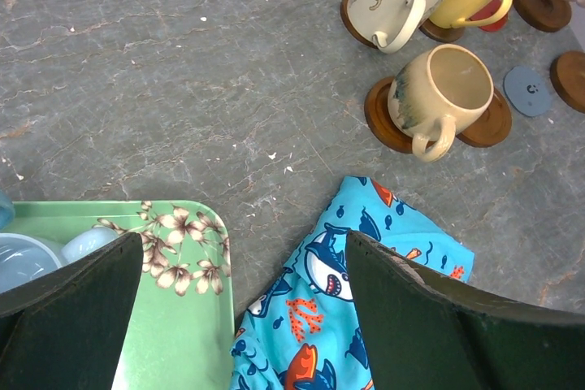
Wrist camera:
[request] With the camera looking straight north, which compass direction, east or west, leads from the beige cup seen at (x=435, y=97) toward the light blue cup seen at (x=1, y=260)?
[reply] West.
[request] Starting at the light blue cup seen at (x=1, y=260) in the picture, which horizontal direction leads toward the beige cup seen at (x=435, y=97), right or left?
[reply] Right.
